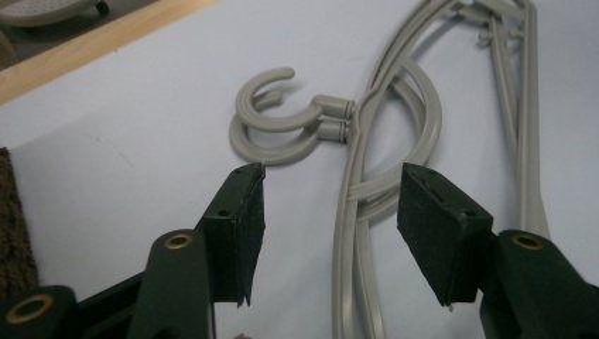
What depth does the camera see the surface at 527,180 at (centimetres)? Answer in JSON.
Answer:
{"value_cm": 16.9}
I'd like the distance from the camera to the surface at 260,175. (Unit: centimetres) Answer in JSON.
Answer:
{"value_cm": 9.8}
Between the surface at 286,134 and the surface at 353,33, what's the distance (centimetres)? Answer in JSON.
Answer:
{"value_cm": 12.4}
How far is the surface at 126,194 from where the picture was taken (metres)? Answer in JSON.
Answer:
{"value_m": 0.200}
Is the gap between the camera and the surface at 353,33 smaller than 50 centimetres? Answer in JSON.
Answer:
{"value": true}
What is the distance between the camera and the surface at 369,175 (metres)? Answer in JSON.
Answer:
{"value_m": 0.189}
